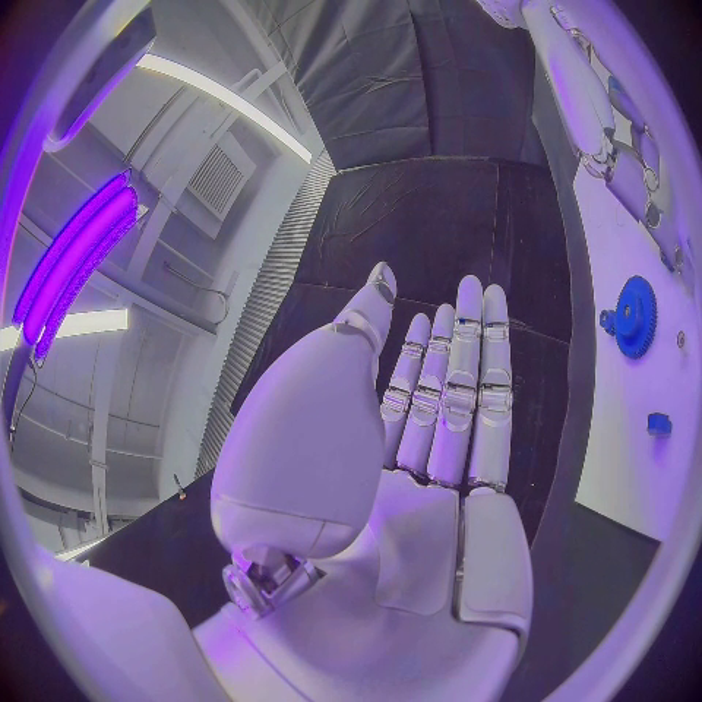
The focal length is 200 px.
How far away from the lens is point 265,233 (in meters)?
1.525

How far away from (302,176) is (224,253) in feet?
3.218

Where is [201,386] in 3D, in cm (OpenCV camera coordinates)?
(-126.6, 22.0, 134.6)

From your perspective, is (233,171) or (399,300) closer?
(399,300)

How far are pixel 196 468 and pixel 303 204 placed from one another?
1.884 metres

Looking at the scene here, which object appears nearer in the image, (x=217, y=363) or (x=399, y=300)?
(x=399, y=300)

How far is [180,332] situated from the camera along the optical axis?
61.49 inches

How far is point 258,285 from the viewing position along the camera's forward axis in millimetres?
1373

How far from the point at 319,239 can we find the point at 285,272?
297mm

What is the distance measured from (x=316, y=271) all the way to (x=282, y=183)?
1265 millimetres

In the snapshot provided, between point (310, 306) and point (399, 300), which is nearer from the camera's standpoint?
point (399, 300)

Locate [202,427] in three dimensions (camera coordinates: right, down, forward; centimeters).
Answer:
(-117.6, 46.0, 123.4)

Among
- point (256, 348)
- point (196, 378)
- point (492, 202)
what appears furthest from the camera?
point (196, 378)

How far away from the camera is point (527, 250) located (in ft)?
1.903

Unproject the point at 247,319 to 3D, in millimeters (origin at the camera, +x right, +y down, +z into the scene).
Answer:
(-777, -198, 1318)

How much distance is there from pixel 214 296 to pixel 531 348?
220.3 cm

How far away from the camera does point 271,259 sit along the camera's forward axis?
4.547 ft

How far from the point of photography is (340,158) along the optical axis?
47.35 inches

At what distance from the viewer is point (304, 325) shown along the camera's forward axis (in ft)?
3.331

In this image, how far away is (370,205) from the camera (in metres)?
1.039

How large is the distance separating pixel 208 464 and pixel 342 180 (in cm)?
188.9

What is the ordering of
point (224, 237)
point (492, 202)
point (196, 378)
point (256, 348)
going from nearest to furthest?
1. point (492, 202)
2. point (256, 348)
3. point (196, 378)
4. point (224, 237)

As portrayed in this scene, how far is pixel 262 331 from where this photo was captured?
120.4cm
